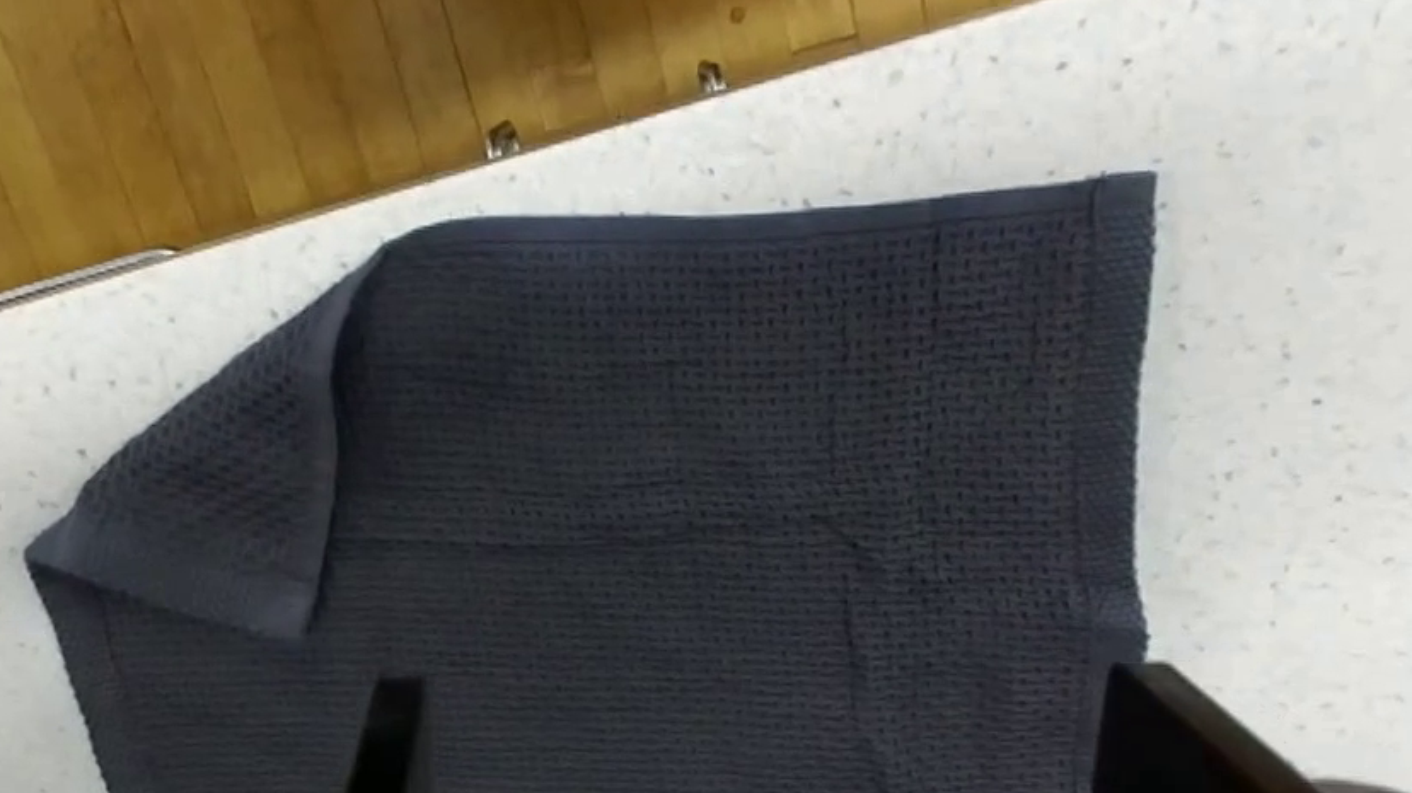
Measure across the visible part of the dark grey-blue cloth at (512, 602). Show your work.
Real size ~ 34.2 cm
Endpoints: (54, 618), (1134, 581)
Apparent size = sqrt((1134 - 54)**2 + (618 - 581)**2) = 1081 px
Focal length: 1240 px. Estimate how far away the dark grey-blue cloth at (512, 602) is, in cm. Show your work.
Distance from the camera = focal length * real size / apparent size = 1240 * 34.2 / 1081 = 39.2 cm
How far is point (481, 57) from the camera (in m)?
1.14
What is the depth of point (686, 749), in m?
0.41
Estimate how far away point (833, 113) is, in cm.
33.8
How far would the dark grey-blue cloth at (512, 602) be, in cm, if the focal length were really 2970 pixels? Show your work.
Distance from the camera = focal length * real size / apparent size = 2970 * 34.2 / 1081 = 94.0 cm
